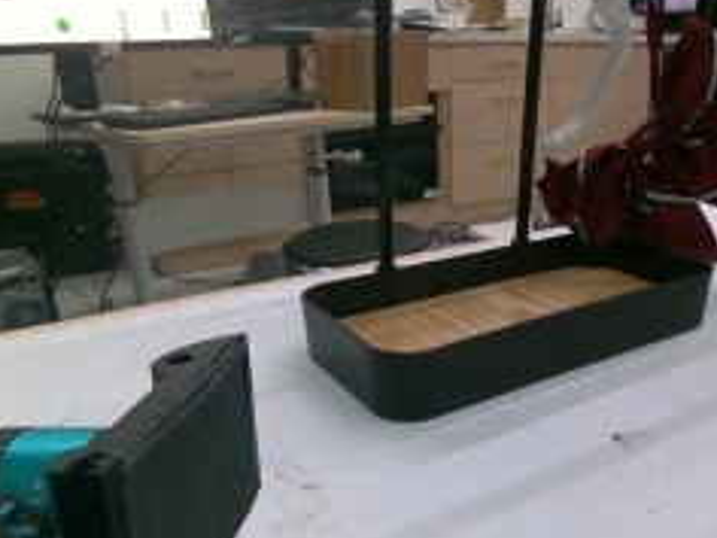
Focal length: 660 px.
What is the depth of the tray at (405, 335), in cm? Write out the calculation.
True span: about 19.8 cm
Opposite edges: (317, 361), (708, 285)
Span in pixels = sqrt((708 - 317)^2 + (361 - 285)^2) = 398 px
Depth = focal length * true span / span in pixels = 660 * 19.8 / 398 = 32.8 cm
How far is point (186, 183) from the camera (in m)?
1.808
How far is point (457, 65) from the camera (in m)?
2.758
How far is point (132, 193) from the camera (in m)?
1.641
